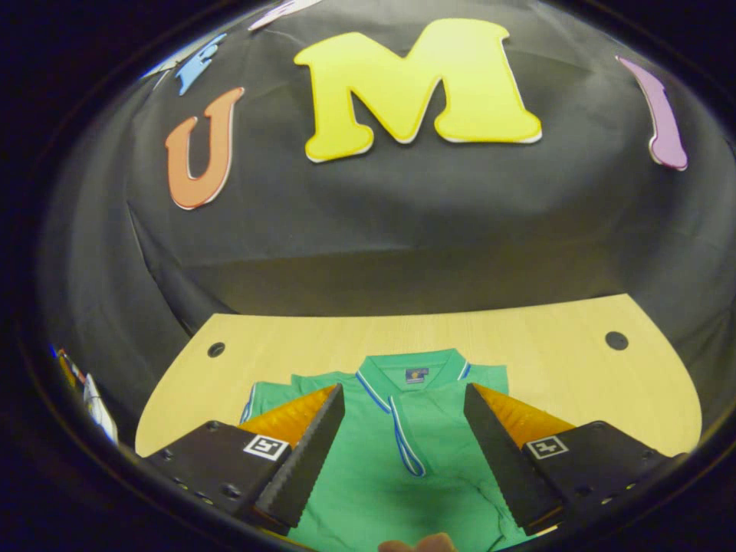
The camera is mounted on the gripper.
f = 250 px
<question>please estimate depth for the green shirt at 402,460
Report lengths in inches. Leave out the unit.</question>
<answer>8.5</answer>
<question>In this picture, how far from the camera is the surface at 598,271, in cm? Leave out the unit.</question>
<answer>32.1</answer>
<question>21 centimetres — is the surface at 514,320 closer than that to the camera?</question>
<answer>No.</answer>
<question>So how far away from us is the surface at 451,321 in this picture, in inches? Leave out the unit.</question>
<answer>17.7</answer>
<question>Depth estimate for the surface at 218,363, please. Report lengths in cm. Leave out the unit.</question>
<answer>44.6</answer>
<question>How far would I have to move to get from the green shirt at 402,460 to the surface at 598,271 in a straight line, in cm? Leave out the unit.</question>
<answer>50.6</answer>
